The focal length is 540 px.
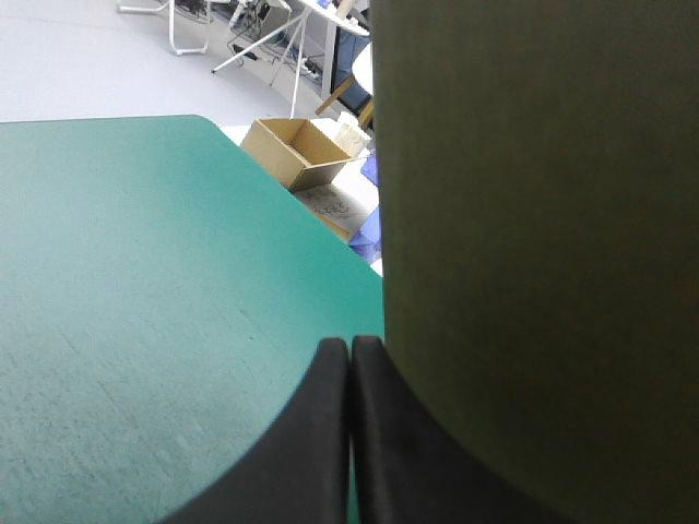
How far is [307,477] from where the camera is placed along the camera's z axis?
2.67 inches

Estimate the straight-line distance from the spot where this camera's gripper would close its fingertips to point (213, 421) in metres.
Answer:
0.401

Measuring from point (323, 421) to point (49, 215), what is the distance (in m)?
0.569

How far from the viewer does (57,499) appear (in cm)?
38.2

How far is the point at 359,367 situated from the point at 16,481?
1.276ft

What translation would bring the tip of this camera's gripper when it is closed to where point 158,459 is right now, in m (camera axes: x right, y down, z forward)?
(-0.150, 0.147, 0.314)

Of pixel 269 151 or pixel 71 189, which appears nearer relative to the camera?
pixel 71 189

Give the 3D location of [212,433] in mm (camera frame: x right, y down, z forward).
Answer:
(-115, 172, 471)

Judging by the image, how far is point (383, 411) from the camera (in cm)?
8.5

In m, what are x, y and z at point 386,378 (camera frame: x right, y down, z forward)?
(0.007, 0.025, 0.096)

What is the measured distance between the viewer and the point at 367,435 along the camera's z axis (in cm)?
8.1

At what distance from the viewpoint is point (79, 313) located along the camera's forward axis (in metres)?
0.499

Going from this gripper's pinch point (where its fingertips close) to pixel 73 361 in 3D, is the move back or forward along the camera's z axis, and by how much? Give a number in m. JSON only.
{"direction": "forward", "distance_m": 0.345}

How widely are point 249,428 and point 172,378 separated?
8.4 centimetres

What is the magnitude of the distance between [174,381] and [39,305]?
13.8 cm

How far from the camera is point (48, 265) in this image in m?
0.520

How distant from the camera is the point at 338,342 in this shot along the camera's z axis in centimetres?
11.2

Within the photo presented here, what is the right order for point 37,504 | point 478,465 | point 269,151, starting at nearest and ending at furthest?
point 478,465
point 37,504
point 269,151

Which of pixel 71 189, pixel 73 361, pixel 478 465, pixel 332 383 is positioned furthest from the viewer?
pixel 71 189

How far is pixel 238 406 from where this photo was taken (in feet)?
1.661

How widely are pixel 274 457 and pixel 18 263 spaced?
522mm

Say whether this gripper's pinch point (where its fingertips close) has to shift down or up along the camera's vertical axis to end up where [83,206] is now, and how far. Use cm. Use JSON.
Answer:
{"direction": "up", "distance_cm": 6.3}

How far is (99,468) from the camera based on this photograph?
41.0 centimetres

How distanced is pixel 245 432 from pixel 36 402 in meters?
0.170

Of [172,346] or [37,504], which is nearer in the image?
[37,504]

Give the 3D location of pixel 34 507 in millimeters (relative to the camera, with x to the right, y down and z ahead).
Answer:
(-212, 186, 371)

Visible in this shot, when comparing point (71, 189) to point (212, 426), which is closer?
point (212, 426)
